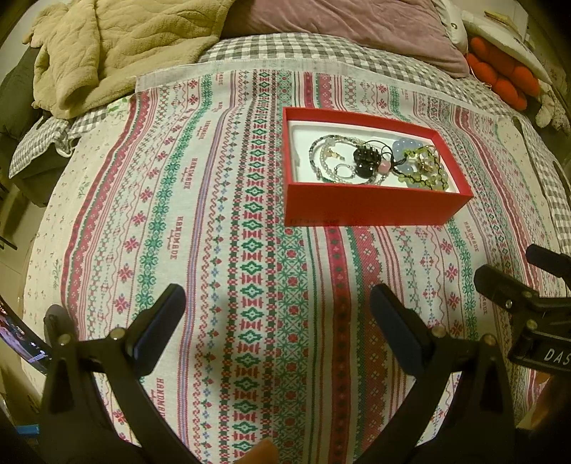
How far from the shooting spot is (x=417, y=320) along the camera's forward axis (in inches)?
2.73

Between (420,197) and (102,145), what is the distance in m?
0.463

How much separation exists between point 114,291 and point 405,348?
218mm

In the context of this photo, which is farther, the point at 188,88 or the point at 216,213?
the point at 188,88

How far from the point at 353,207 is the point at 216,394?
17.2cm

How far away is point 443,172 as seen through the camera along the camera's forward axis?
0.160m

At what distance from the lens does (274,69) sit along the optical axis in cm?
28.2

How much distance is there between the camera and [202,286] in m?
0.159

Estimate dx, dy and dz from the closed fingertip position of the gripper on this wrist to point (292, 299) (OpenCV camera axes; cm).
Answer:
(1.2, 2.0, 2.5)

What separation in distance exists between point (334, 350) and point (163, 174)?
0.755 ft

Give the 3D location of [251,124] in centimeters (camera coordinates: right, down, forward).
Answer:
(-3.0, -12.1, 24.4)

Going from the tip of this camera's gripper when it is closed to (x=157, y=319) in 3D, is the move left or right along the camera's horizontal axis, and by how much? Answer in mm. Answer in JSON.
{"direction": "left", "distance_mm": 49}

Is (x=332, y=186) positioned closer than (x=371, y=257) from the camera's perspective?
Yes

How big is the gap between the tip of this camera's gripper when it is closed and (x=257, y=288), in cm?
3.4

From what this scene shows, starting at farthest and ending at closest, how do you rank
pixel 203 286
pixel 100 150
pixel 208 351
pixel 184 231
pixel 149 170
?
pixel 100 150, pixel 149 170, pixel 184 231, pixel 203 286, pixel 208 351

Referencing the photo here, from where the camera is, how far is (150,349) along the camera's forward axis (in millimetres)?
64

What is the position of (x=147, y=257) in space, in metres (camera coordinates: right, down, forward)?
(-0.114, 0.029, 0.169)

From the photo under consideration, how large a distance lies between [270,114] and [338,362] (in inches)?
11.06

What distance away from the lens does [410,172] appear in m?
0.170

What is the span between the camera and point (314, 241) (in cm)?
17.9

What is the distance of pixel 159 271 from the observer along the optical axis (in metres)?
0.164

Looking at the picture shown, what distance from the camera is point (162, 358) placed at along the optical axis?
130 millimetres

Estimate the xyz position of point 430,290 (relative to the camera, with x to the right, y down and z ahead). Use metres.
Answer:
(0.139, 0.059, 0.156)

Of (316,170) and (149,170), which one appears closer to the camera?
(316,170)

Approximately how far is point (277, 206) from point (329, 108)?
0.647 ft

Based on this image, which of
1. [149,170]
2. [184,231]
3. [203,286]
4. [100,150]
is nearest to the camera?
[203,286]

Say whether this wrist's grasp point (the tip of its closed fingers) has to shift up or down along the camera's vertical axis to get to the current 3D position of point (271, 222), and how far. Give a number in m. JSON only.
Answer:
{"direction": "up", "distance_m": 0.037}
